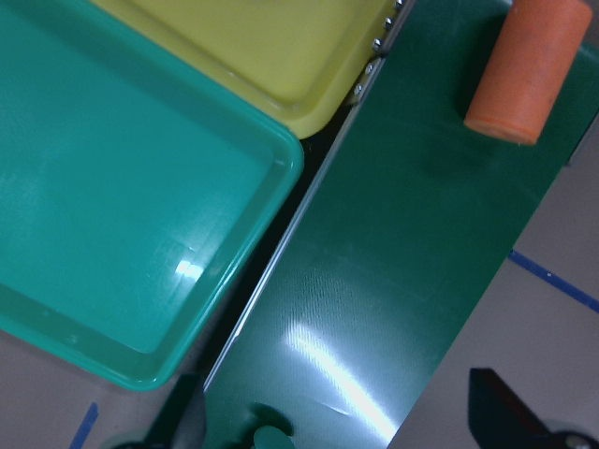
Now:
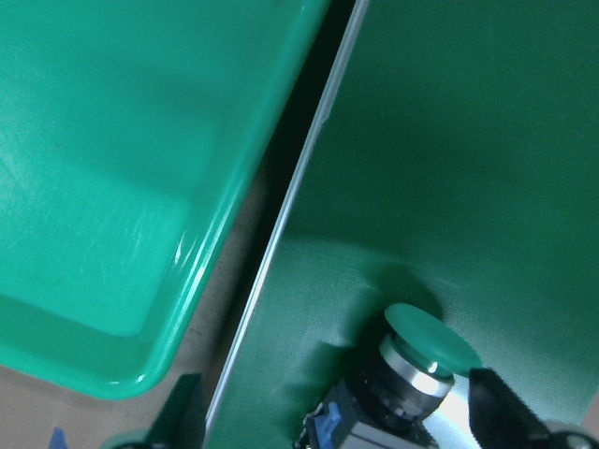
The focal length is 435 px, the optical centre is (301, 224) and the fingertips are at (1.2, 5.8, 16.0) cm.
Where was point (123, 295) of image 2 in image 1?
[148, 329]
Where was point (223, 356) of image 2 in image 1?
[204, 371]
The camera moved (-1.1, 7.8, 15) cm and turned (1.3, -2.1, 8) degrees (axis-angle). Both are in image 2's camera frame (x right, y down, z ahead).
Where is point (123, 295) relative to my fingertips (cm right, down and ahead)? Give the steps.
Match in image 1: (148, 329)
Lens distortion: small
Without the rotation = (148, 329) rotated by (-1.3, 2.1, -8) degrees = (181, 357)
Shift in y = 357 - 295 = 62 px
Pixels from centre = 357 - 224 = 133 px
Depth = (focal length * move down - pixels from centre * move ahead) / shift = (435 * 7.8 - 133 * 15) / 62 = (3393 - 1995) / 62 = 1398 / 62 = 22.5 cm
Right of the camera = (x - centre x) * depth / focal length = (123 - 301) * 22.5 / 435 = -9.2 cm
Down from the camera = (y - centre y) * depth / focal length = (295 - 224) * 22.5 / 435 = 3.7 cm
From the fingertips = (right, down, depth) - fingertips = (-9.2, 3.7, 22.5) - (1.2, 5.8, 16.0) = (-10.4, -2.1, 6.5) cm
Between the fingers? no
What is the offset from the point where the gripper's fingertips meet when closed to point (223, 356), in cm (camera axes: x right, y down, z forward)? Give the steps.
Match in image 1: (204, 371)
Lens distortion: small
Without the rotation = (204, 371) rotated by (-1.3, 2.1, -8) degrees = (242, 392)
Shift in y = 392 - 356 = 36 px
Pixels from centre = 392 - 224 = 168 px
Depth = (focal length * move down - pixels from centre * move ahead) / shift = (435 * 7.8 - 168 * 15) / 36 = (3393 - 2520) / 36 = 873 / 36 = 24.2 cm
Right of the camera = (x - centre x) * depth / focal length = (223 - 301) * 24.2 / 435 = -4.3 cm
Down from the camera = (y - centre y) * depth / focal length = (356 - 224) * 24.2 / 435 = 7.3 cm
From the fingertips = (right, down, depth) - fingertips = (-4.3, 7.3, 24.2) - (1.2, 5.8, 16.0) = (-5.5, 1.5, 8.2) cm
Between the fingers? no
